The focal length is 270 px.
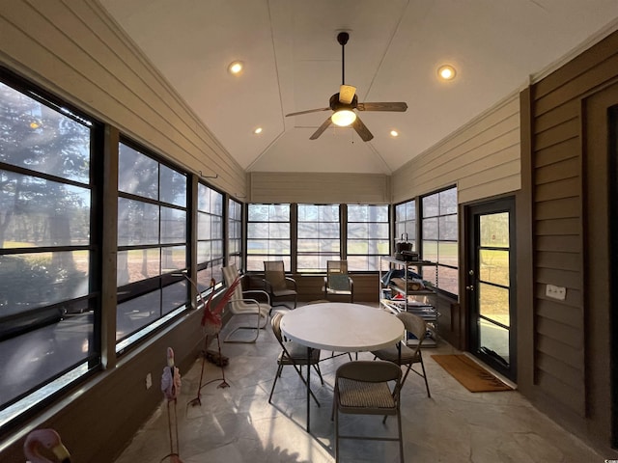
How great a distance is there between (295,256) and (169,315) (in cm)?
351

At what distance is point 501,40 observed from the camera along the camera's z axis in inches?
87.6

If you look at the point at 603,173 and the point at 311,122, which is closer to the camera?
the point at 603,173

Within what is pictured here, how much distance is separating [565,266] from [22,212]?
3521mm

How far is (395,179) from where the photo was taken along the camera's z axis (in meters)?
5.71

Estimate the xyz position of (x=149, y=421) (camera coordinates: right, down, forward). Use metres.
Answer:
(-1.26, 1.50, 2.12)

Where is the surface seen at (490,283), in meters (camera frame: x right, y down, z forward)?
(2.04, 0.58, 3.04)

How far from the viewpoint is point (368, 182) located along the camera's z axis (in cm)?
595

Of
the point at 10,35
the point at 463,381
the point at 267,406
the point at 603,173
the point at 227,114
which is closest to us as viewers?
the point at 10,35

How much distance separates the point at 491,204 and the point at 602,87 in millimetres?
1330

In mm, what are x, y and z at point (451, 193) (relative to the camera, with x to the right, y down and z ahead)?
(1993, -534, 3764)

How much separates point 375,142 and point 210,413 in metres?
4.63

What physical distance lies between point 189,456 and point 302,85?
3729 mm

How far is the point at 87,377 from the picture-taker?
1.65 metres

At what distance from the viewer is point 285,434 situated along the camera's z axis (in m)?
1.99

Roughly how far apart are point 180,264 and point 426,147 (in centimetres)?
387

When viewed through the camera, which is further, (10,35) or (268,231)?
(268,231)

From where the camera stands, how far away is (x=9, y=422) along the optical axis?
121 cm

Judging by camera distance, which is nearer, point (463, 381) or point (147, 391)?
point (147, 391)

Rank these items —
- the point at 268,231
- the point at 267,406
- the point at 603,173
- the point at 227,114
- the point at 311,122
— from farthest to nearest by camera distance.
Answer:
1. the point at 268,231
2. the point at 311,122
3. the point at 227,114
4. the point at 267,406
5. the point at 603,173

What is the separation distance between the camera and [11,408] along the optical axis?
4.13 ft

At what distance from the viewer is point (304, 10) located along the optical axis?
226 cm

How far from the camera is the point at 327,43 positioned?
2664 mm
